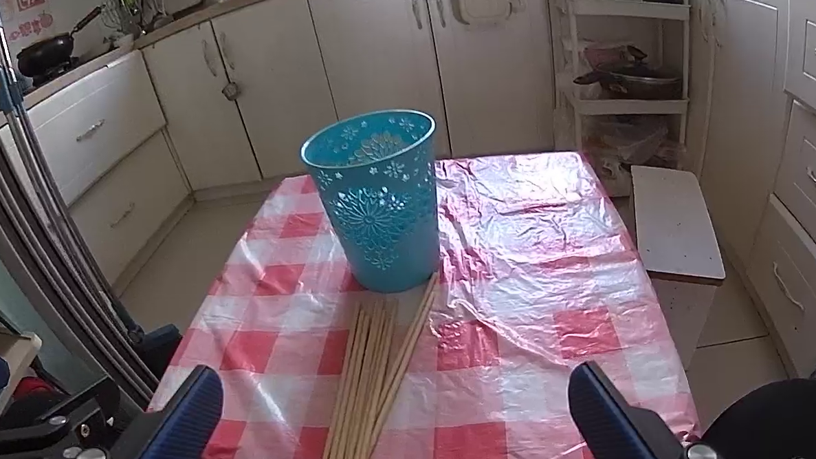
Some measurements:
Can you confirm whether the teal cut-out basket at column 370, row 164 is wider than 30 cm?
no
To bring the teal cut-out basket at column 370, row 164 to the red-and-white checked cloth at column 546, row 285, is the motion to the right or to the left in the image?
right
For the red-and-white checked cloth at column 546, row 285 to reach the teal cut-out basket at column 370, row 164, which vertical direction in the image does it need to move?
up
